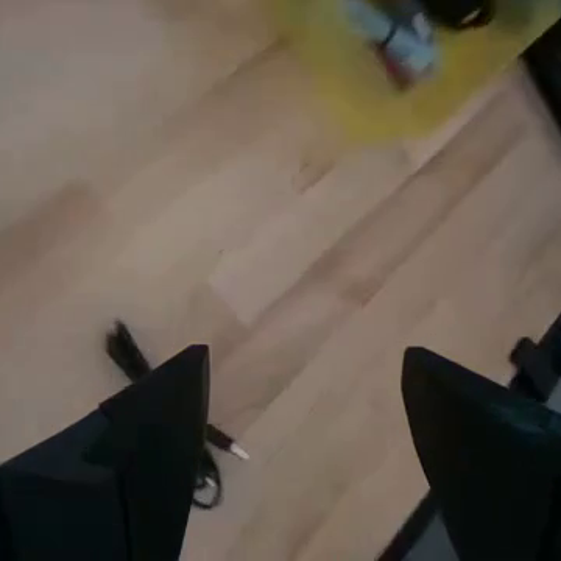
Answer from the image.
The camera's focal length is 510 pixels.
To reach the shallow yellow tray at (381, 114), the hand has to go right.
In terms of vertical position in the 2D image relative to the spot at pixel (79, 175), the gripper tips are further down.
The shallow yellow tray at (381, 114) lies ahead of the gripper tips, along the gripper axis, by 0.306 m.
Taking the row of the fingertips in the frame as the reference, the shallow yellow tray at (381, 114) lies above it.
